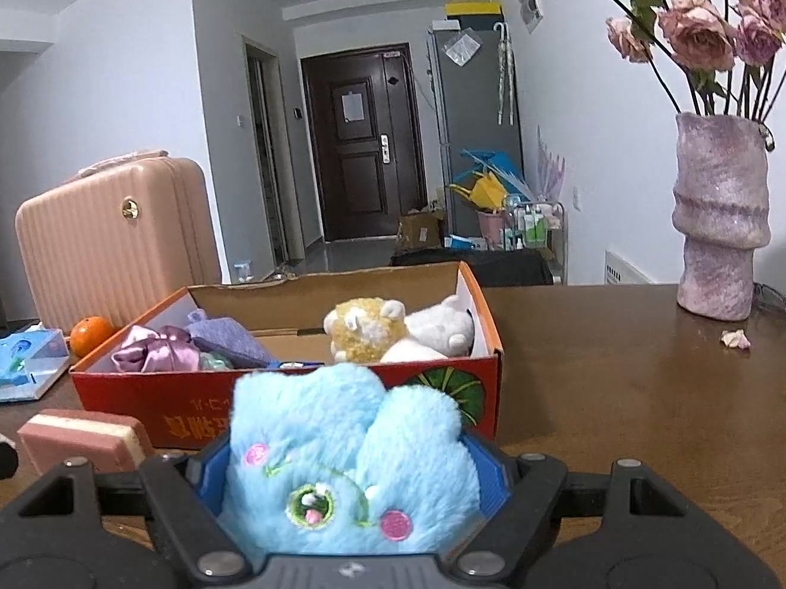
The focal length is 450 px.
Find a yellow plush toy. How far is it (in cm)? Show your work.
Location: (363, 327)
Endpoints: (325, 331), (407, 331)
Size in the image = 407 − 325 = 82 px
Real size ≈ 5.8 cm
Depth = focal length × real size ÷ size in the image = 450 × 5.8 ÷ 82 = 31.8 cm
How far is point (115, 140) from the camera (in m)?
2.590
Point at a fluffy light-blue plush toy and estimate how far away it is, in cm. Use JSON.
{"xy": [340, 465], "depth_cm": 10.8}
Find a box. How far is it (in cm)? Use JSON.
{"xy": [181, 408], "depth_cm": 29.5}
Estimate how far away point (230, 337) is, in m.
0.394
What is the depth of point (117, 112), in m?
2.503
